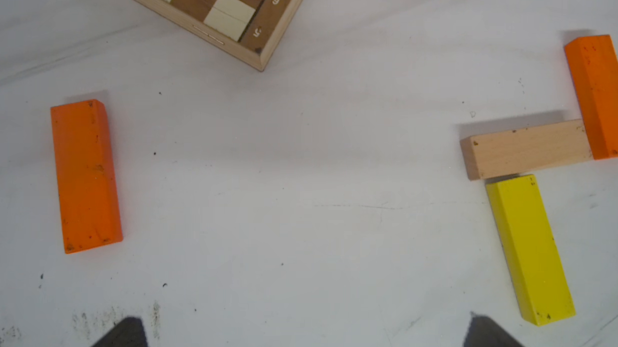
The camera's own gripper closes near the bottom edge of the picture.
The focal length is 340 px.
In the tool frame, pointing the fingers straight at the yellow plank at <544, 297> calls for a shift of 15 cm to the right and 9 cm down.
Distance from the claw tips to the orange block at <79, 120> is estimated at 20 cm.
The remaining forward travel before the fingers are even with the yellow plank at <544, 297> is 9 cm.
